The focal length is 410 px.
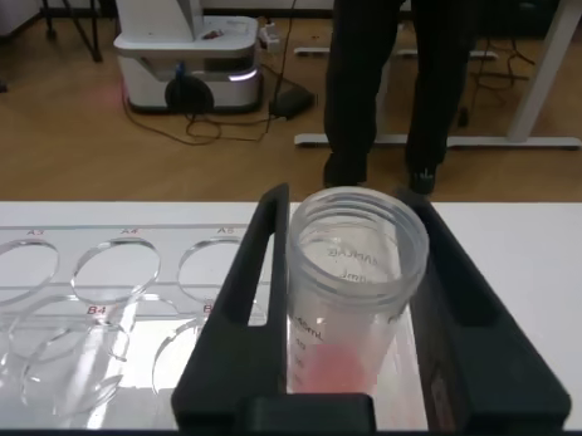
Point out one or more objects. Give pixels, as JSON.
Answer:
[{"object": "clear rack", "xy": [53, 288]}]

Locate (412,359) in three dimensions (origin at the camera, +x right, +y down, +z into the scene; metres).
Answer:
(0.058, 0.067, 0.189)

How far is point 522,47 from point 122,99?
2346mm

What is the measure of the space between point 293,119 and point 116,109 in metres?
0.795

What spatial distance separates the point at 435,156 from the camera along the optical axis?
4.212ft

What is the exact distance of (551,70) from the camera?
1369 millimetres

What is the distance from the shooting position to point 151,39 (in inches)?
65.21

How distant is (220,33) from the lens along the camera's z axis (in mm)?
1744

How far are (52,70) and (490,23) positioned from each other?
8.515 ft

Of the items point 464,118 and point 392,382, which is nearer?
point 392,382

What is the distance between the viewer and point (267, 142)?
1.628 m

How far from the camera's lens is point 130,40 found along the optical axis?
1651 millimetres

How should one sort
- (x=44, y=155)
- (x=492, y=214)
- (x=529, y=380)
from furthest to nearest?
(x=44, y=155)
(x=492, y=214)
(x=529, y=380)

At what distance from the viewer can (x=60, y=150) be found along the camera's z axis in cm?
160.0

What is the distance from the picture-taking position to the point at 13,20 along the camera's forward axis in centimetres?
251.8

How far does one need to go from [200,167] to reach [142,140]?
0.324 meters

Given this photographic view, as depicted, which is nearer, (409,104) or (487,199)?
(487,199)

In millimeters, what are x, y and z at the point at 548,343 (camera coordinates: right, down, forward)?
(128, 62, 193)
